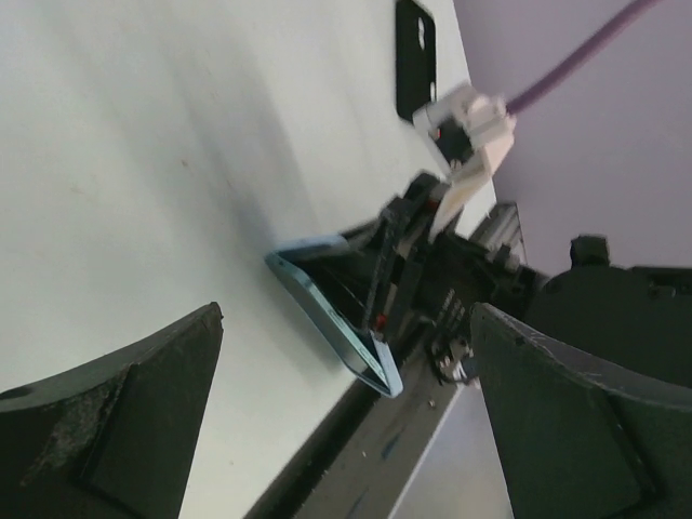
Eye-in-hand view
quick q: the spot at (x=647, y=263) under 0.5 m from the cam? No
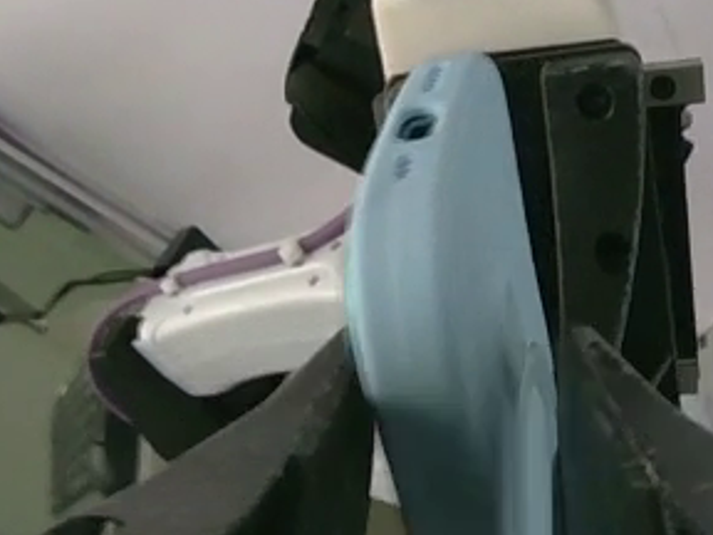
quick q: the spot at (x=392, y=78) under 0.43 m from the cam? Yes
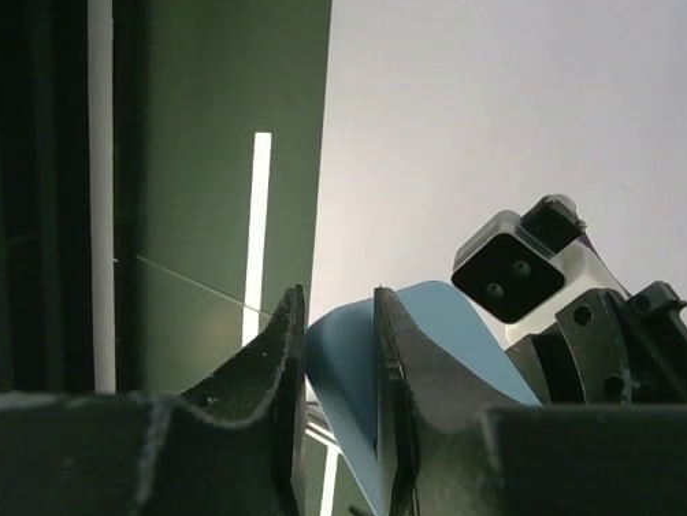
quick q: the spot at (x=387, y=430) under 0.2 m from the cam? Yes
